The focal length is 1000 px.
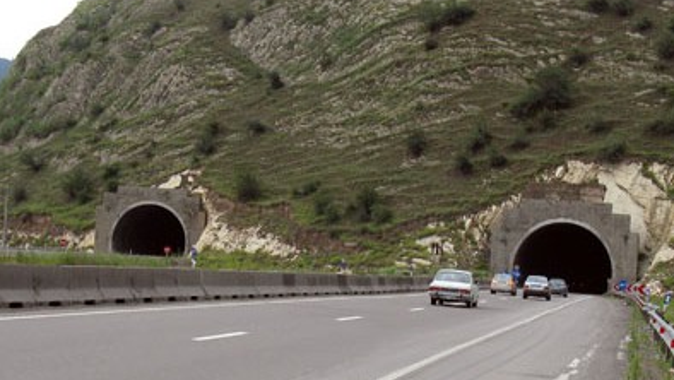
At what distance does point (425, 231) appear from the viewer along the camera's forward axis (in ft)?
239

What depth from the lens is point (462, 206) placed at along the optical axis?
74.6 metres

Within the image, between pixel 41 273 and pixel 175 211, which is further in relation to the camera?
pixel 175 211

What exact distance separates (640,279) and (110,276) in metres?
50.6

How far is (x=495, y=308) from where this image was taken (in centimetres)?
3575

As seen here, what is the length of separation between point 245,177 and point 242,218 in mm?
3667

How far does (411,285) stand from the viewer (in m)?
56.5

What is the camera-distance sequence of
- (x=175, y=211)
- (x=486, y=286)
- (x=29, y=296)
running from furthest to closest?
(x=175, y=211) → (x=486, y=286) → (x=29, y=296)

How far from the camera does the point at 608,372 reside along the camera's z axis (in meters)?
15.2

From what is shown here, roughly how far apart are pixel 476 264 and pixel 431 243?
3543mm

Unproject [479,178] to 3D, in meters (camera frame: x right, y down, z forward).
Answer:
(11.01, -0.85, 77.27)

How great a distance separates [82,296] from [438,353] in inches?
403

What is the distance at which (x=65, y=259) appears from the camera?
111 ft

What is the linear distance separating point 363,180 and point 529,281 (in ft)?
96.1

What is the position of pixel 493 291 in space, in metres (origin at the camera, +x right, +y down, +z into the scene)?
(8.75, 5.69, 55.82)

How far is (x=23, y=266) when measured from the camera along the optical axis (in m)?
20.9

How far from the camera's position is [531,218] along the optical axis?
70.5 metres

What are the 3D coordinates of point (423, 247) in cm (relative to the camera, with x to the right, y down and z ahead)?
(616, 409, 7131)

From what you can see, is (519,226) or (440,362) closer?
(440,362)

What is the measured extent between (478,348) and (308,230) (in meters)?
56.6

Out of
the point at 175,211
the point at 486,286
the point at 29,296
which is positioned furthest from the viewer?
the point at 175,211

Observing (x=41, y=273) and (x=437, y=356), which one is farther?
(x=41, y=273)

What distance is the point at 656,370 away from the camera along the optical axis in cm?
1591
